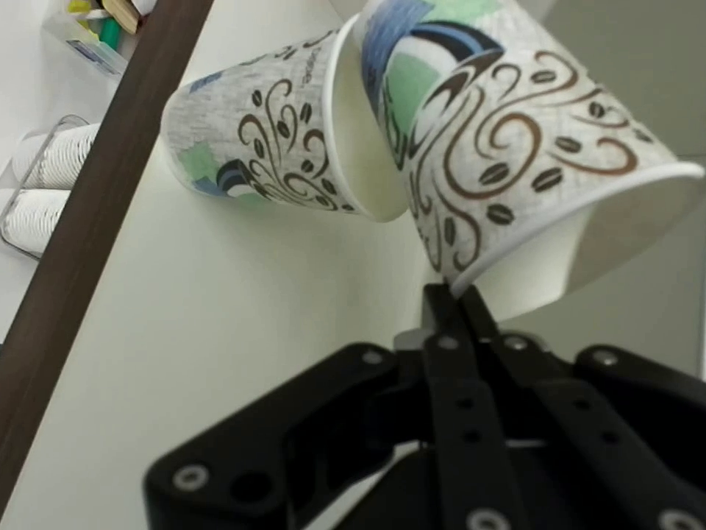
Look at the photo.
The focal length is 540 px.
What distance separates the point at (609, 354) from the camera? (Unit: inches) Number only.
4.8
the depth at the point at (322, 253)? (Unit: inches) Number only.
15.4
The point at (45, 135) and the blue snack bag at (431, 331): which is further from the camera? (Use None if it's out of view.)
None
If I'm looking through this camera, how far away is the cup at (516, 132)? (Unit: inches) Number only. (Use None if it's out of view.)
5.5
